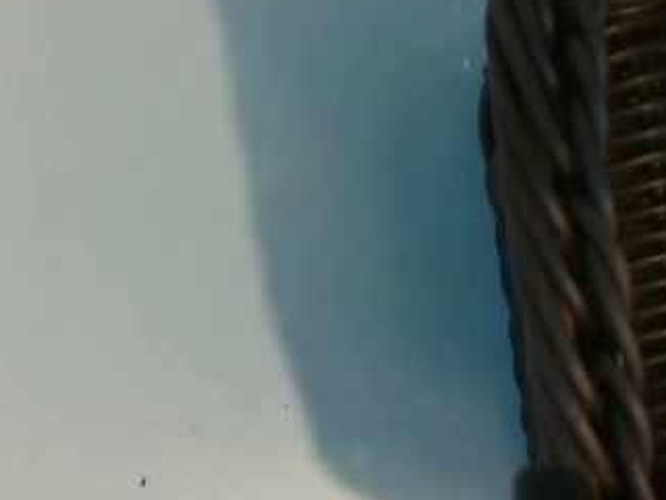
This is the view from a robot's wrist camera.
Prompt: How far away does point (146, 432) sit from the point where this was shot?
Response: 235 mm or so.

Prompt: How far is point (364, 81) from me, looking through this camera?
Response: 235 mm from the camera.

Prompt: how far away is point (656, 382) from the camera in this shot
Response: Around 247 mm.

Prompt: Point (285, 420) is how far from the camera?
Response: Roughly 242 mm.

